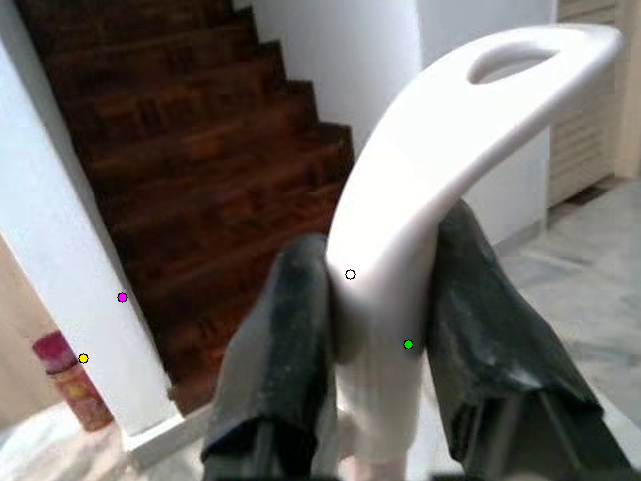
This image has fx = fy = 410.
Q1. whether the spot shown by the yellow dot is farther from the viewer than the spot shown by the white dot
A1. Yes

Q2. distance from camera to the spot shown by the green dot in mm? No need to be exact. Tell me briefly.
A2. 80 millimeters, roughly.

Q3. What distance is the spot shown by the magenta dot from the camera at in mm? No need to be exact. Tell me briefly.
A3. Somewhere near 899 millimeters.

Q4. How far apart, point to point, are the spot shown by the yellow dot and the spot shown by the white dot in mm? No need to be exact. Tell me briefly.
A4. About 1014 millimeters, straight-line.

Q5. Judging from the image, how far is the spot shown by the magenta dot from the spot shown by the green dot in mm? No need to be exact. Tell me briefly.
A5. About 940 millimeters apart.

